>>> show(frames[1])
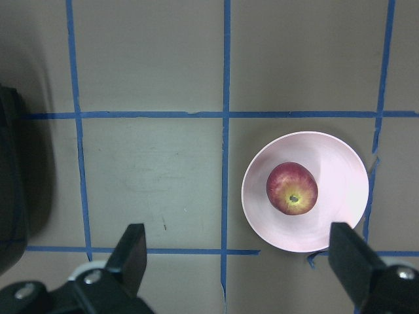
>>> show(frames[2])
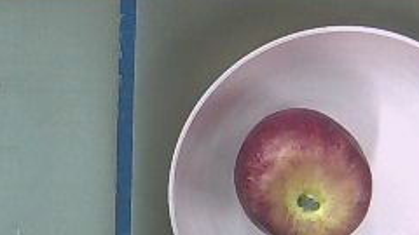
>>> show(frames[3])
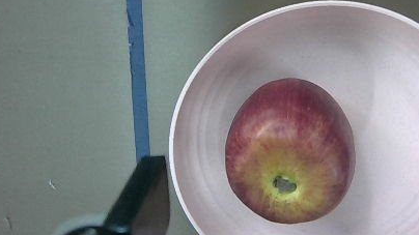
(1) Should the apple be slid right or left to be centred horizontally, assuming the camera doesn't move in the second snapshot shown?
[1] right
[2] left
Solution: 2
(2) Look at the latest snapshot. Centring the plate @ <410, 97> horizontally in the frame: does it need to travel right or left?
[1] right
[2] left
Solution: 2
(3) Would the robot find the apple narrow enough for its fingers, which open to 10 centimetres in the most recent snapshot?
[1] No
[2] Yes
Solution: 2
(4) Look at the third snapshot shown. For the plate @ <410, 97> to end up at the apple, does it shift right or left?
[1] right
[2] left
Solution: 2
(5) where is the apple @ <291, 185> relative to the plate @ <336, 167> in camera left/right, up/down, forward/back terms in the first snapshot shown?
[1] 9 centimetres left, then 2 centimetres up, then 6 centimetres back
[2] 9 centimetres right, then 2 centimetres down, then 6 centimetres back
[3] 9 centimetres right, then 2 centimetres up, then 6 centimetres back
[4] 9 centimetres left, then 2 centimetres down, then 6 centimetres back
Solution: 4
